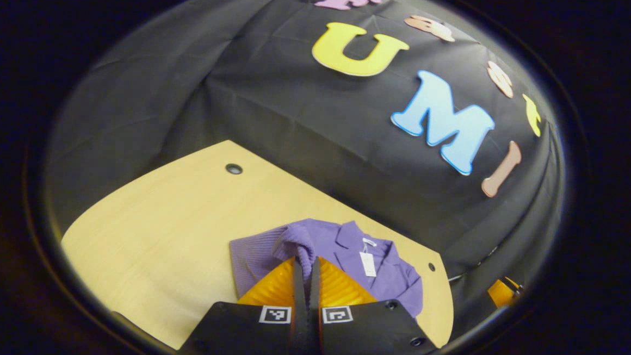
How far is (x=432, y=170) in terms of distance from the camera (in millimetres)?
601

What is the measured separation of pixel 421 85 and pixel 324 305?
798 millimetres

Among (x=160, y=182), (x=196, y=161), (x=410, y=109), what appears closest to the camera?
(x=160, y=182)

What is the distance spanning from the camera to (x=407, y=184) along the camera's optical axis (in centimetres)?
64.7

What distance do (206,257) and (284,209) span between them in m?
0.281

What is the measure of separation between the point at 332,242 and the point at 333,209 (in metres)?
0.184

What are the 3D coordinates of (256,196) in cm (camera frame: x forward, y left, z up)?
(48.5, 17.3, -6.3)

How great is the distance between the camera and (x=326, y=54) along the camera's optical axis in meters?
0.552

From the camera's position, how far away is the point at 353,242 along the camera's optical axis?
1.560ft

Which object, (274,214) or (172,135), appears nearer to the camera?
(274,214)

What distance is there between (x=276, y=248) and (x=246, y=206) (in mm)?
317

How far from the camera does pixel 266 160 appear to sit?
759mm

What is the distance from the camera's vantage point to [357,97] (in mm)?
587

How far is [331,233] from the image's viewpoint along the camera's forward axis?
475 millimetres

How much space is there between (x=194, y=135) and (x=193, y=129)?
0.041 metres

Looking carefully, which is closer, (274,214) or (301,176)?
(274,214)

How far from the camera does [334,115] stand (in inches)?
24.72

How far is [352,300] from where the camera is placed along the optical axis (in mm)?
71

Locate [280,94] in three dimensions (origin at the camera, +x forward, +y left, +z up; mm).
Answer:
(637, 138, 395)

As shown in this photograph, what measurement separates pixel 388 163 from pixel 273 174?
44.6 cm

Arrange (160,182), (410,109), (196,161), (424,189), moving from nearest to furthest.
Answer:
(160,182) < (196,161) < (410,109) < (424,189)

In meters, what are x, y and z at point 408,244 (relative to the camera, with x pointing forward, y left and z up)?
(0.643, -0.423, -0.335)
